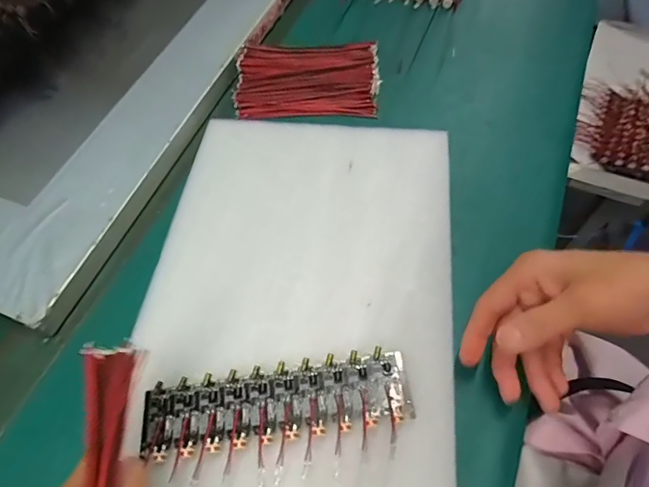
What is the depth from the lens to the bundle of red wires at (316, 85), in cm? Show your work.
Edges: (237, 82), (381, 80)
True span across the line of sight ≈ 14.2 cm
Span in pixels = √((381 - 237)² + (82 - 80)²) = 144 px
Focal length ≈ 420 px
Distance = focal length × true span / span in pixels = 420 × 14.2 / 144 = 41.4 cm
